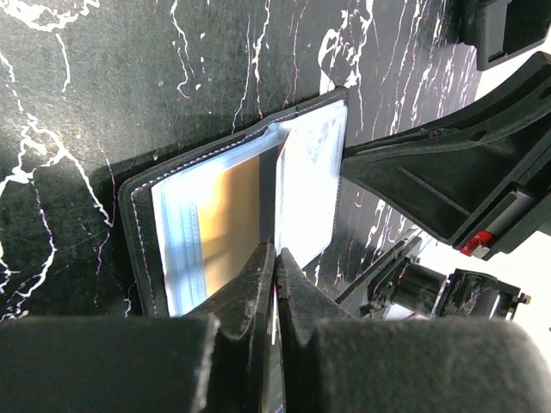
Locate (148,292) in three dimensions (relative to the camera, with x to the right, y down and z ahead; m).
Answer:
(-0.045, 0.031, 0.133)

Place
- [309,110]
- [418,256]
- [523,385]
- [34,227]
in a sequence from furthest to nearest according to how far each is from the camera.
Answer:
1. [418,256]
2. [309,110]
3. [34,227]
4. [523,385]

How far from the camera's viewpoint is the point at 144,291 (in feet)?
0.43

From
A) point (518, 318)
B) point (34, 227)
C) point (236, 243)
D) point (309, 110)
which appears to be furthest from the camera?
point (518, 318)

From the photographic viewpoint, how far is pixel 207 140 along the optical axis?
14.4cm

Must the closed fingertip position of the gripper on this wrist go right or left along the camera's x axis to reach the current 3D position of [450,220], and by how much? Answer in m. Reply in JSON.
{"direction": "right", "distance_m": 0.103}

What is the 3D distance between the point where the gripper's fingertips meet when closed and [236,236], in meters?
0.02

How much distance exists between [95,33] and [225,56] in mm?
50

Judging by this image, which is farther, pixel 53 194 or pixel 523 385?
pixel 53 194

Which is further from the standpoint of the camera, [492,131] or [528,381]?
[492,131]

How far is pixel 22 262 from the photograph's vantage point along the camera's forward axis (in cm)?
10.1

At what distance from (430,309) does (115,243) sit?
441mm

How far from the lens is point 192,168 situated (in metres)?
0.13

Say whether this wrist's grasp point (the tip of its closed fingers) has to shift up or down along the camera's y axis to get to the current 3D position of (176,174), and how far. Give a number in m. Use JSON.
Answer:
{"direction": "up", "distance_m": 0.030}

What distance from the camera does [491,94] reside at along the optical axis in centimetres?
20.3

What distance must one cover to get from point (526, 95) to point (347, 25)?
100mm

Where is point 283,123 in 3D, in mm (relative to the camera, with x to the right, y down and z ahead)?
(4, -38, 173)

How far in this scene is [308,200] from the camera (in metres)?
0.21

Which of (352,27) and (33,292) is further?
(352,27)

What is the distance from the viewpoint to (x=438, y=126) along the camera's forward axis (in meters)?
0.22

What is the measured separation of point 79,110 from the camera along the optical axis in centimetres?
10.1

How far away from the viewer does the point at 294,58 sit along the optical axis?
0.17 m

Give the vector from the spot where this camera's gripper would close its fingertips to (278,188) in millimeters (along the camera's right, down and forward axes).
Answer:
(2, -28, 31)

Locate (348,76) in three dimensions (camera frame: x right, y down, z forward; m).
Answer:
(0.044, -0.078, 0.222)

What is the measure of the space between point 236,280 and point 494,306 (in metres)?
0.42

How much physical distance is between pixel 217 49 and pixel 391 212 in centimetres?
31.6

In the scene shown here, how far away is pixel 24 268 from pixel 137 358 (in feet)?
0.30
